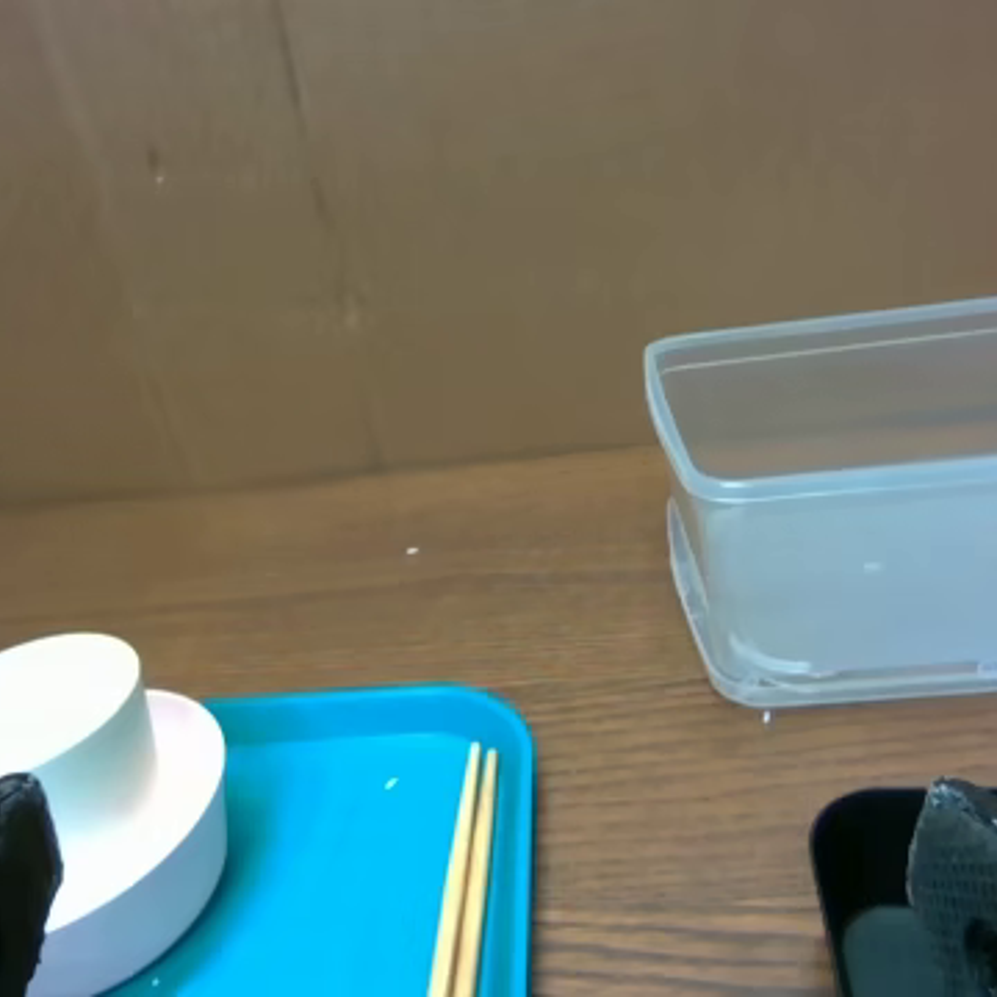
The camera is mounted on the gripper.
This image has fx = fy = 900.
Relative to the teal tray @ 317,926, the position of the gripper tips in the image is higher.
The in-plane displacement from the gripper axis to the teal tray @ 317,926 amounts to 6cm left and 19cm down.
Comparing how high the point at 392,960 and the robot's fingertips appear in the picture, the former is lower.
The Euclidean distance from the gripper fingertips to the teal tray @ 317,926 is 24cm.
